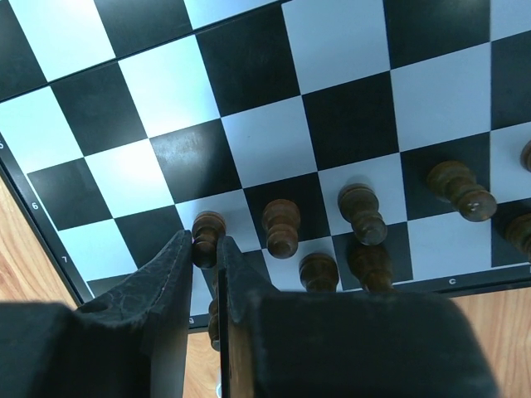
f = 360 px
Depth reading at the dark pawn near (358,202) (cm)? 14 cm.
How wide must the gripper open to fit around the dark pawn near (358,202) (cm)? 1 cm.
The board — depth (cm)? 14 cm.
I need the length of the dark brown chessmen near (453,184). Give it in cm. 3 cm.
Would a 2.8 cm slot accommodate the dark brown chessmen near (453,184) widthwise? Yes or no? Yes.
Need depth of the dark brown chessmen near (453,184) from the camera. Give it in cm. 13 cm.
